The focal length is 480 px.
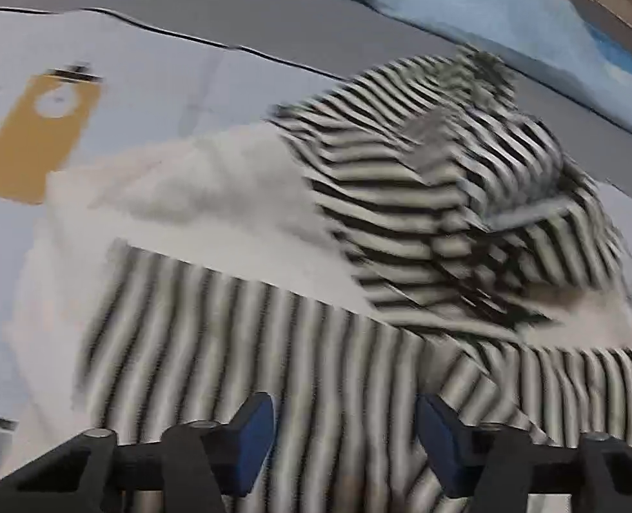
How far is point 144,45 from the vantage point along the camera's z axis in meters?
0.352

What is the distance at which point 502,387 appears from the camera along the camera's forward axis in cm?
27.7

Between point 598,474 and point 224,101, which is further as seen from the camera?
point 224,101

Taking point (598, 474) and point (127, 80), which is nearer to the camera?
point (598, 474)

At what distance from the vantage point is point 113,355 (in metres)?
0.216

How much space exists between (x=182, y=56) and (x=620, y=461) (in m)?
0.389

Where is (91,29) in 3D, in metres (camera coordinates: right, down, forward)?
(-0.193, -0.195, 0.344)

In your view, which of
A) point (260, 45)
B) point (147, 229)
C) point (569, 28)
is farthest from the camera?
point (569, 28)

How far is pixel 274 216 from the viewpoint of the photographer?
286 millimetres

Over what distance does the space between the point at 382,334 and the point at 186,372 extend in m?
0.113

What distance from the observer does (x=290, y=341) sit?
250 millimetres

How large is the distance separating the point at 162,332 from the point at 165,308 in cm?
1.4

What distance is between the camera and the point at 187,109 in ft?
1.077

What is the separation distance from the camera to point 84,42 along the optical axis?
0.333m

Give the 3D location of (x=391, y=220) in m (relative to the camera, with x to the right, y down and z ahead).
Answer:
(0.046, -0.022, 0.290)

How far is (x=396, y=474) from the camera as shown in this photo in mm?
233

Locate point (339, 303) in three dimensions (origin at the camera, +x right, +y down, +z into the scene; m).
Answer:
(0.014, 0.028, 0.285)

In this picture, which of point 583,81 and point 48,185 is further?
point 583,81

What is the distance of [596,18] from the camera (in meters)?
0.862

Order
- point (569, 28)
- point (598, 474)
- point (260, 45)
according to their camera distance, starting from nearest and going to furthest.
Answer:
point (598, 474) → point (260, 45) → point (569, 28)

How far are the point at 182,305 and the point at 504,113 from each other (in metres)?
0.275

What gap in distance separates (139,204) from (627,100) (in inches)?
29.03

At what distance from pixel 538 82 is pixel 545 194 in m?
0.331
